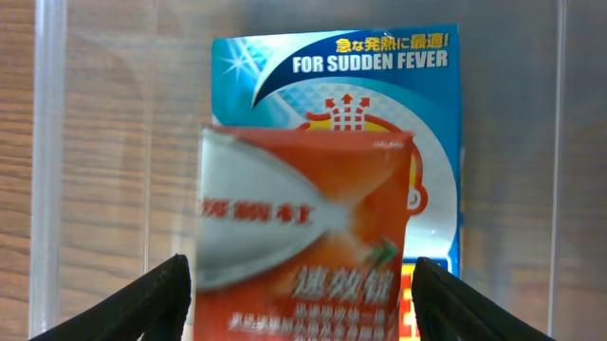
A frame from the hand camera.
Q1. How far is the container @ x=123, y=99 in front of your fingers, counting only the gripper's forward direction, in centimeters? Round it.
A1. approximately 9 centimeters

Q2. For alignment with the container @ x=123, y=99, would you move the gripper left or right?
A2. left

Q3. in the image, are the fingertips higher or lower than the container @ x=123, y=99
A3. lower

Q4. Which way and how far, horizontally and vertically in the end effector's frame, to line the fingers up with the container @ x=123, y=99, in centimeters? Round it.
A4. 10 centimeters to the left / 4 centimeters up

